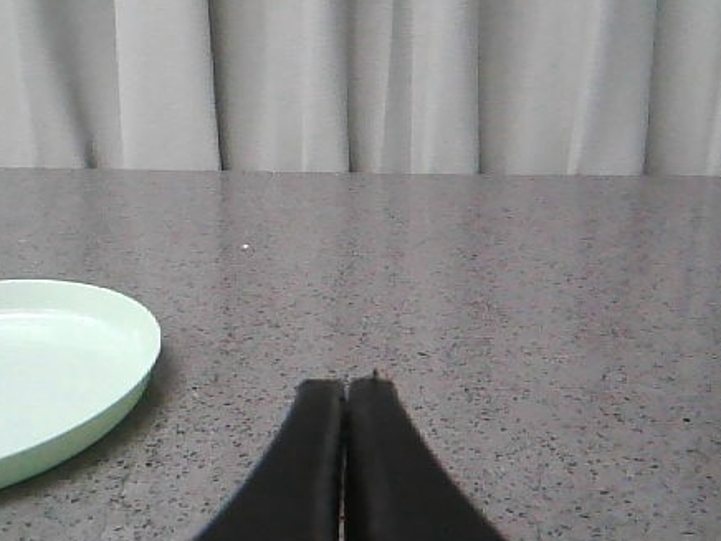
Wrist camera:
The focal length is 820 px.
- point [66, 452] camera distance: 33 centimeters
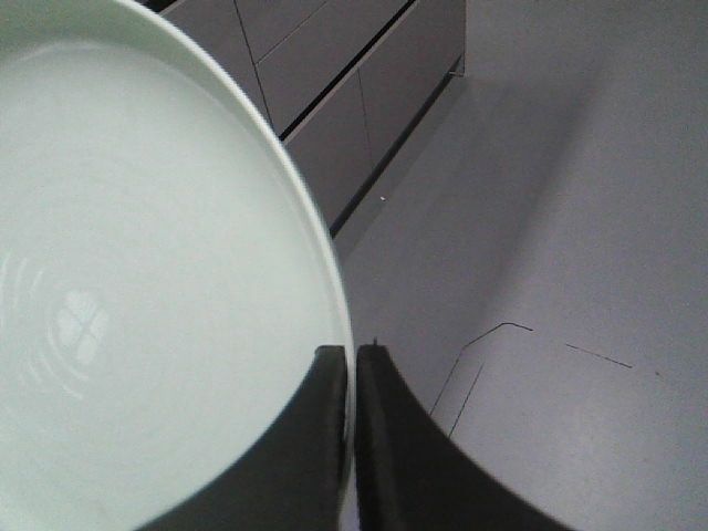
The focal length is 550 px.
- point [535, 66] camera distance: 218 centimeters
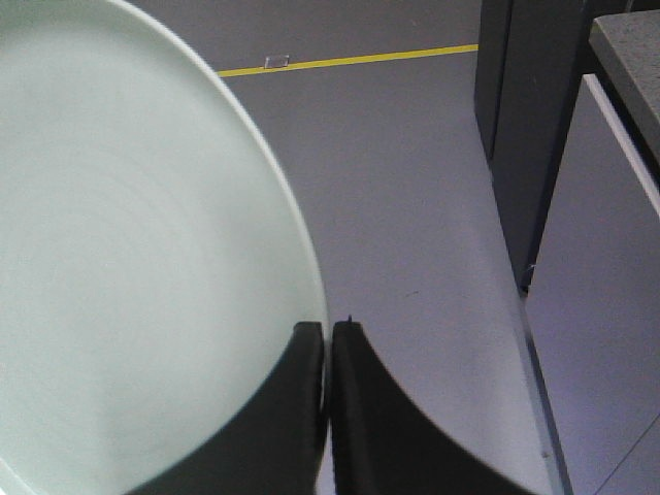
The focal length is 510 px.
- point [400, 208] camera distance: 168 centimeters
